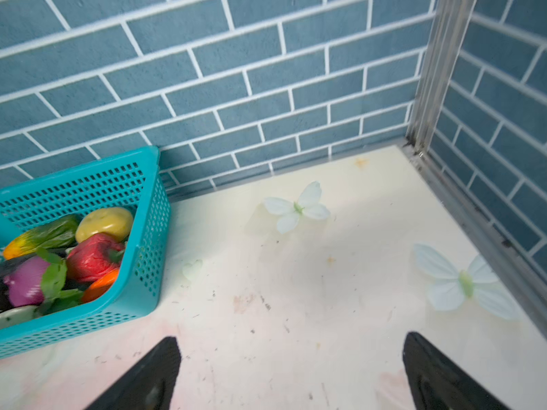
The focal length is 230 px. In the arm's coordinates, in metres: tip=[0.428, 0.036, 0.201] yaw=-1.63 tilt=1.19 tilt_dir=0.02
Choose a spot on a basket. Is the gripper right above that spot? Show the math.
Basket: at (117, 181)
Spot straight below the gripper: (322, 396)
Error right in the picture ≈ -0.322 m
Error up in the picture ≈ 0.284 m
Picture right, in the arm's axes = (cos(yaw), sin(yaw)) = (cos(-1.63), sin(-1.63)) = (-0.059, -0.998)
Picture up, in the arm's axes = (-sin(yaw), cos(yaw)) = (0.998, -0.059)
Move = error right × picture right + error up × picture up = -0.322 × (-0.059, -0.998) + 0.284 × (0.998, -0.059) = (0.302, 0.305) m
Target = tip + move = (0.428, 0.036) + (0.302, 0.305) = (0.730, 0.341) m
Length of the move = √(0.302² + 0.305²) = 0.429 m
Lined up (within 0.02 m)? 0.429 ≥ 0.02, so no
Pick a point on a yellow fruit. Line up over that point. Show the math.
Yellow fruit: at (112, 221)
Spot straight below the gripper: (322, 396)
Error right in the picture ≈ -0.311 m
Error up in the picture ≈ 0.216 m
Picture right, in the arm's axes = (cos(yaw), sin(yaw)) = (cos(-1.63), sin(-1.63)) = (-0.059, -0.998)
Picture up, in the arm's axes = (-sin(yaw), cos(yaw)) = (0.998, -0.059)
Move = error right × picture right + error up × picture up = -0.311 × (-0.059, -0.998) + 0.216 × (0.998, -0.059) = (0.234, 0.298) m
Target = tip + move = (0.428, 0.036) + (0.234, 0.298) = (0.662, 0.334) m
Length of the move = √(0.234² + 0.298²) = 0.379 m
Lined up already (within 0.02 m)? 0.379 ≥ 0.02, so no
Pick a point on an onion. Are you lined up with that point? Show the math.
Onion: at (23, 281)
Spot straight below the gripper: (322, 396)
Error right in the picture ≈ -0.395 m
Error up in the picture ≈ 0.124 m
Picture right, in the arm's axes = (cos(yaw), sin(yaw)) = (cos(-1.63), sin(-1.63)) = (-0.059, -0.998)
Picture up, in the arm's axes = (-sin(yaw), cos(yaw)) = (0.998, -0.059)
Move = error right × picture right + error up × picture up = -0.395 × (-0.059, -0.998) + 0.124 × (0.998, -0.059) = (0.147, 0.387) m
Target = tip + move = (0.428, 0.036) + (0.147, 0.387) = (0.575, 0.423) m
Length of the move = √(0.147² + 0.387²) = 0.414 m
Lined up (within 0.02 m)? 0.414 ≥ 0.02, so no
